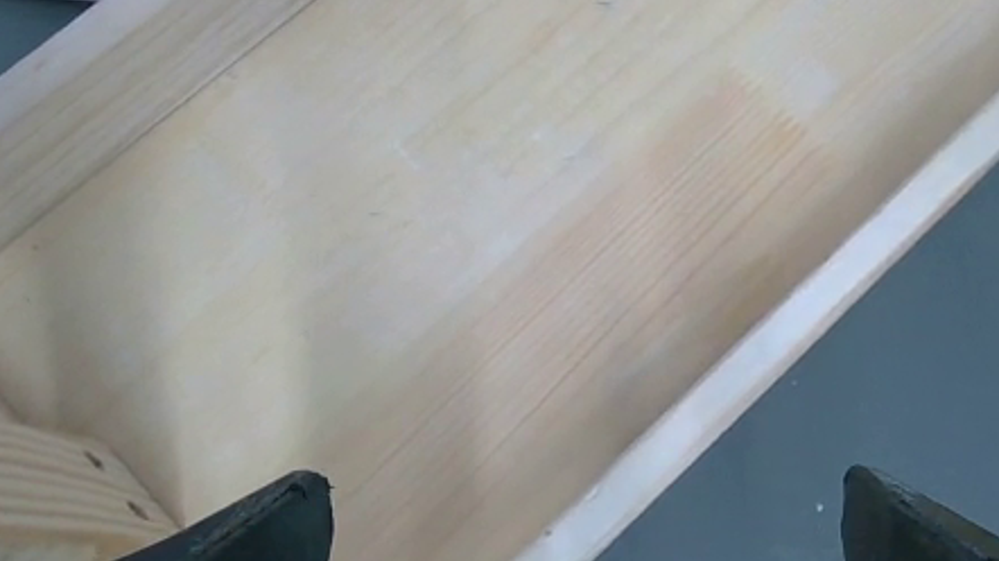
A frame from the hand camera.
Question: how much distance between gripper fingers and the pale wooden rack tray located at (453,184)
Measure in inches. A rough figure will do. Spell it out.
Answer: eight inches

